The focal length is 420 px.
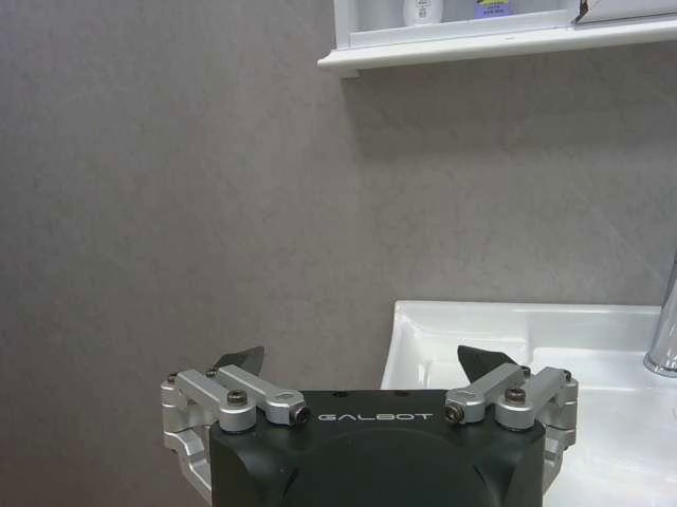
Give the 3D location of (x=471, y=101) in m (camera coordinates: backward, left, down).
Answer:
(-0.602, -0.189, -0.229)

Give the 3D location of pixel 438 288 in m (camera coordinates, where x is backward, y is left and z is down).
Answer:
(-0.704, -0.164, 0.051)

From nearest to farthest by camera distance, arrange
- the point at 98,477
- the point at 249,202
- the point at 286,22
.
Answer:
the point at 286,22 < the point at 249,202 < the point at 98,477

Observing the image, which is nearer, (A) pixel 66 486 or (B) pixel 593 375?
(B) pixel 593 375

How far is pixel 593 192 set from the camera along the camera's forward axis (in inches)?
23.85

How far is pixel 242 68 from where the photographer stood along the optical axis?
658mm

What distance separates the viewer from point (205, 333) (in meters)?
0.84

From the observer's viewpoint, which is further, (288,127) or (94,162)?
(94,162)

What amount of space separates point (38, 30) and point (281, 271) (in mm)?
594

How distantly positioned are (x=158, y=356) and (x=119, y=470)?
40.0cm

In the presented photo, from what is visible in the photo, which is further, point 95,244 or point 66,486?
point 66,486

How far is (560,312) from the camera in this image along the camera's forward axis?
64.4cm

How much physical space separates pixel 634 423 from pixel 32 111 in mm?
1117

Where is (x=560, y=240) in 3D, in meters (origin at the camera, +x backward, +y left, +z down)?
(-0.637, -0.337, -0.028)

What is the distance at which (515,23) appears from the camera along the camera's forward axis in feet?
1.58

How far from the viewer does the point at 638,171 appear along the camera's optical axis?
23.04 inches

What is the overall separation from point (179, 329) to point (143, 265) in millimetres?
148

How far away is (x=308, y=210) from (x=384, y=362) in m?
0.31

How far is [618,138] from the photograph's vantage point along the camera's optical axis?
577mm

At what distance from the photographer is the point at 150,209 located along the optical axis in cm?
77.5

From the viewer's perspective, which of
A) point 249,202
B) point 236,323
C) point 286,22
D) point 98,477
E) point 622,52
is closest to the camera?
point 622,52

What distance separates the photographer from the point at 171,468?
1.00 m

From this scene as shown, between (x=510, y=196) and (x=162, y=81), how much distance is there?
60.0cm
